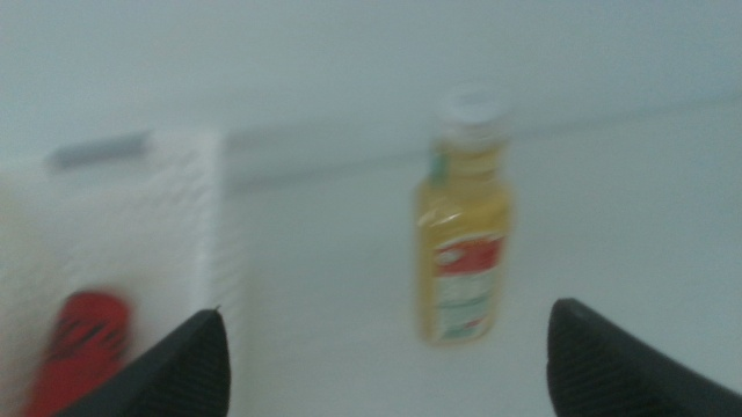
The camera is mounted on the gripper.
1. gripper-frame offset to the red can at (86, 349), in centimeters?
left by 21.0, down by 16.4, forward by 22.0
2. Within 3cm, is the end effector aimed at the yellow juice bottle at (462, 213)?
no
3. What forward distance along the gripper's pointing direction separates the fingertips from the yellow juice bottle at (462, 213), in centimeters? Number only.
18.8
